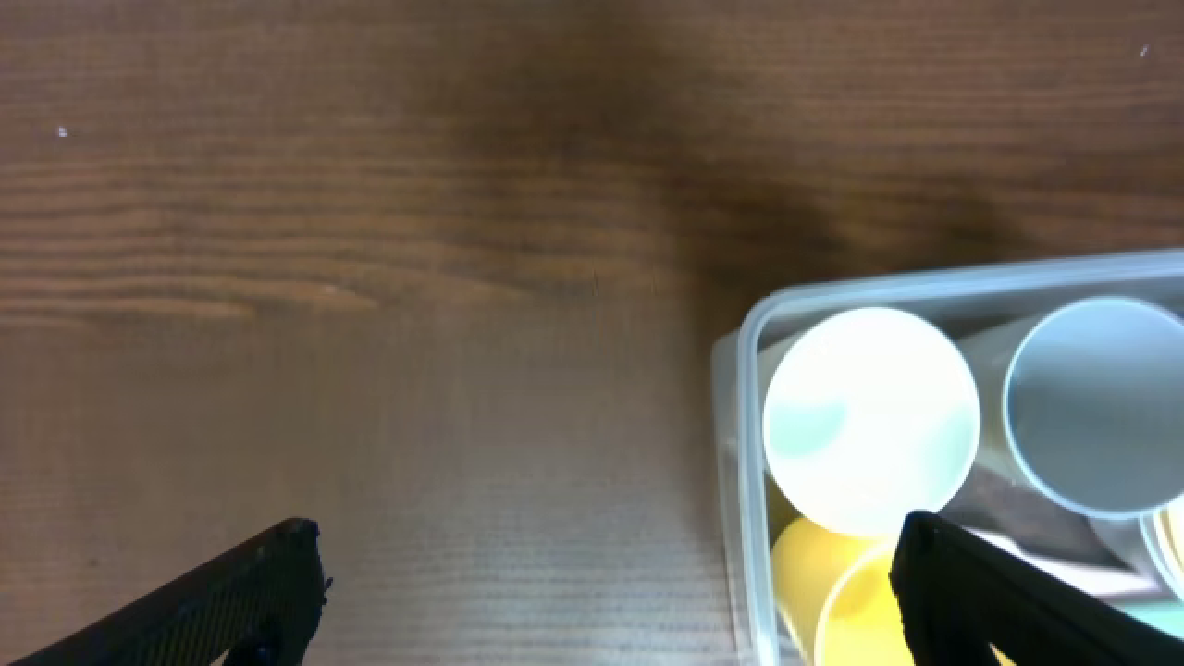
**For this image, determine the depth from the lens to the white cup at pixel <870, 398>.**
214 millimeters.

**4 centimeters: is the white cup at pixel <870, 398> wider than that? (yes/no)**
Yes.

